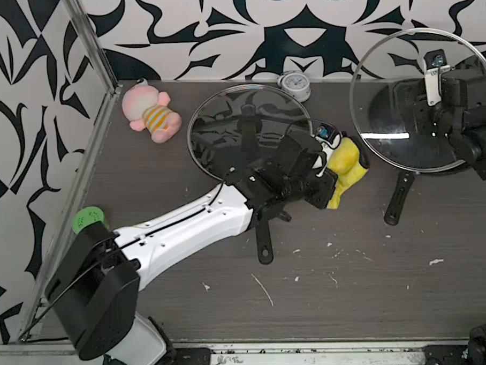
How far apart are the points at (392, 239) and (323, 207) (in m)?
0.286
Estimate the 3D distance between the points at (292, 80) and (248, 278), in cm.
56.7
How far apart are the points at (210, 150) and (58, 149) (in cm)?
39.0
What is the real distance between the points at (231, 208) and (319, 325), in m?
0.415
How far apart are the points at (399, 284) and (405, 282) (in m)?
0.016
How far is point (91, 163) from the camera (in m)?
1.090
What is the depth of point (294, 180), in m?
0.641
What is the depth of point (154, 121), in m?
1.060
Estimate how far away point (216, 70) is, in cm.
124.8
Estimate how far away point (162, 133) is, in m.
1.054
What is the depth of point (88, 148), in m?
1.138
